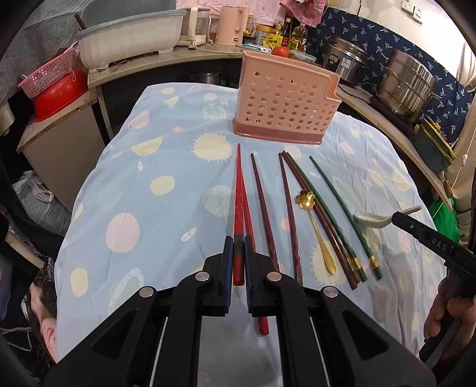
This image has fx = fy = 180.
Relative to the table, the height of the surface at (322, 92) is four inches.
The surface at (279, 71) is five inches above the table.
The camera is seven inches above the table.
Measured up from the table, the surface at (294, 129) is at one inch.
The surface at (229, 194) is zero inches above the table.
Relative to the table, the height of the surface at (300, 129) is one inch.
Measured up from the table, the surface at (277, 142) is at zero inches.
